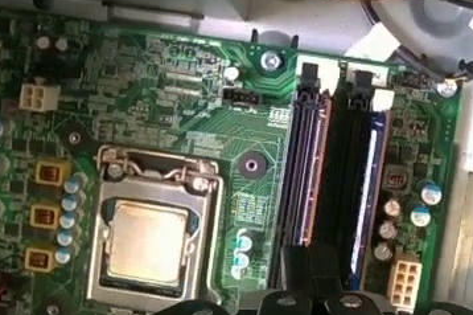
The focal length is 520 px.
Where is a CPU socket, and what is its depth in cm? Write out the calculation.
Location: (157, 208)
Edge pixels: (96, 224), (211, 240)
Size in the image = sqrt((211 - 96)^2 + (240 - 224)^2) = 116 px
Physical size ≈ 4.8 cm
Distance from the camera = focal length * physical size / size in the image = 520 * 4.8 / 116 = 21.5 cm
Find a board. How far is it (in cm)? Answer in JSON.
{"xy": [140, 86], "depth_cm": 21.8}
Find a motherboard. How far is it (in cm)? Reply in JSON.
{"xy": [126, 171], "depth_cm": 21.7}
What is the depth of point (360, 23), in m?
0.222
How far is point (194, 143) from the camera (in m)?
0.218
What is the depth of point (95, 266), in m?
0.219
